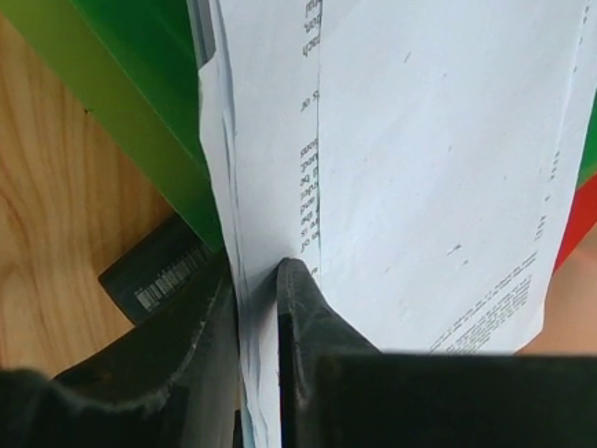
Give me the range from the camera to the point at (x=275, y=330).
149 millimetres
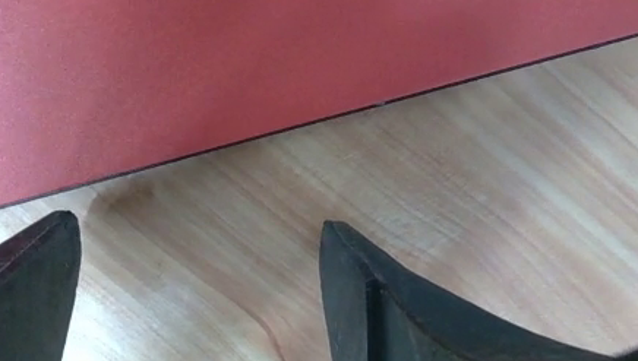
Give me the range from the camera to the point at (x=151, y=53).
122 millimetres
